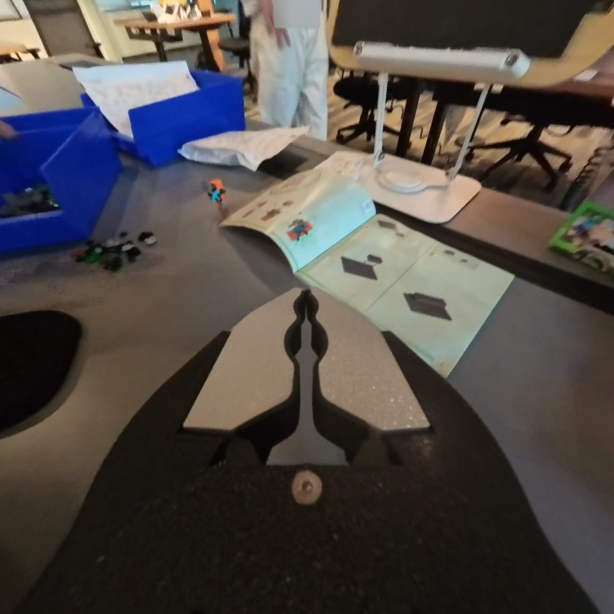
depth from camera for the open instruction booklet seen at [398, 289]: 30.1 centimetres
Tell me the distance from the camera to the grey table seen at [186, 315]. 29.2 centimetres
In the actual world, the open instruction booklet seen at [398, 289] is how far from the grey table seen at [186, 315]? 24.7 centimetres
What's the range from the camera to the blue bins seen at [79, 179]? 39.1 centimetres
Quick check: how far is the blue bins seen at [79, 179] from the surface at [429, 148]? 196.5 centimetres
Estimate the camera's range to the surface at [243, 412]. 6.7 centimetres
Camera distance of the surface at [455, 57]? 29.8 centimetres
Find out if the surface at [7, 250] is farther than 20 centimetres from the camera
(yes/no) Yes
